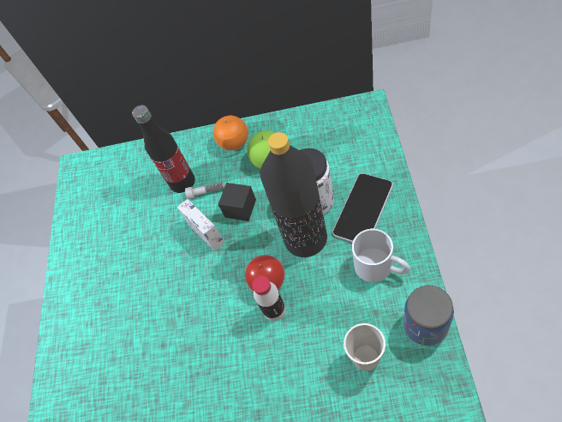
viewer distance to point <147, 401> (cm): 92
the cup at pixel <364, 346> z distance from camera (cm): 90
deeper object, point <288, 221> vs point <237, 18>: point <237, 18>
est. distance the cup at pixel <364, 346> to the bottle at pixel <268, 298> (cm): 19
